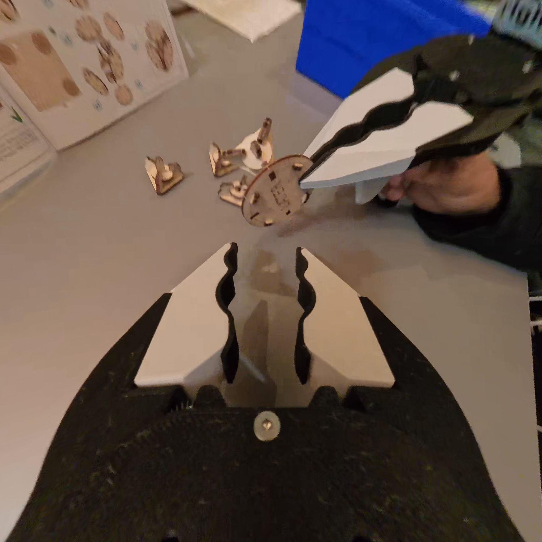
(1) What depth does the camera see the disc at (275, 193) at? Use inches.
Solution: 5.4 in
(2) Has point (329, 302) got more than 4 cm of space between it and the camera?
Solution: yes
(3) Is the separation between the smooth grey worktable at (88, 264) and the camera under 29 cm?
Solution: yes
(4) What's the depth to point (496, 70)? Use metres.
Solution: 0.137 m
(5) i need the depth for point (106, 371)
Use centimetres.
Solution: 6.4 cm
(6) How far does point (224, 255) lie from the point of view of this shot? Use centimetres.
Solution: 11.9 cm
